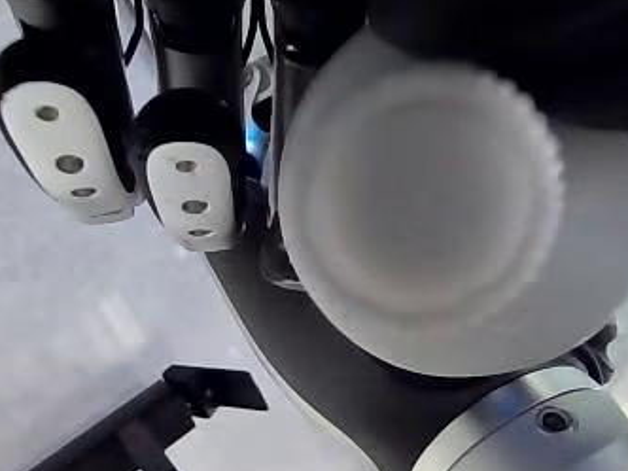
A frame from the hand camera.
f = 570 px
From where this photo was taken, how far away is the white cap in inches? Just the number.

2.6

need width of the white cap
(in inches) Just the number.

1.8

